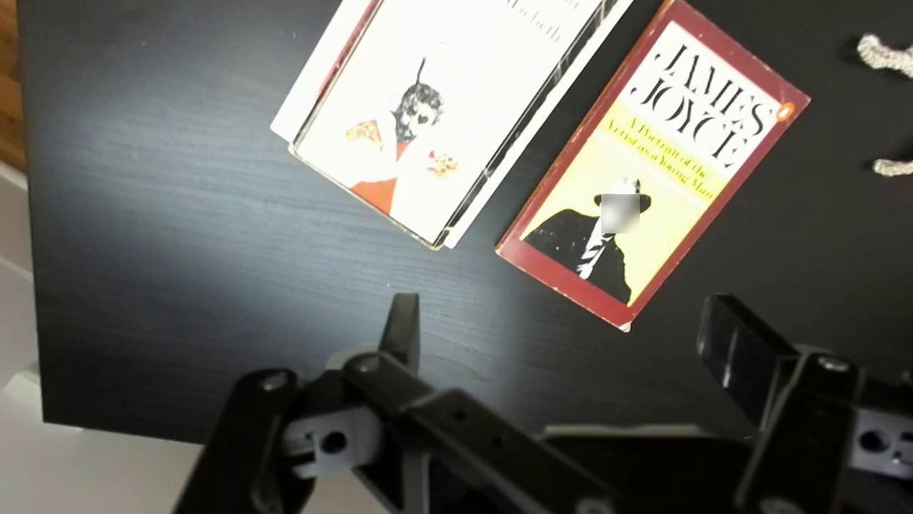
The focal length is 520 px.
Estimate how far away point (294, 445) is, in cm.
9.9
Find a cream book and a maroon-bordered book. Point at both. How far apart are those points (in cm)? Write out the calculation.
Cream book: pixel (467, 93), depth ≈ 31.8 cm
Maroon-bordered book: pixel (653, 170), depth ≈ 32.9 cm
Difference across the image ≈ 12.6 cm
Depth difference = 32.9 - 31.8 = 1.1 cm
Straight-line distance = sqrt(difference across the image^2 + depth difference^2) = sqrt(12.6^2 + 1.1^2) = 12.6 cm
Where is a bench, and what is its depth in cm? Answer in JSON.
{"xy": [500, 336], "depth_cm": 37.6}
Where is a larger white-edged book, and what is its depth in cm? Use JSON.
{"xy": [310, 81], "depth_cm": 31.8}
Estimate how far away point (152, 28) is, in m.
0.308
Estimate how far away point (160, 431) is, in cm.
39.9
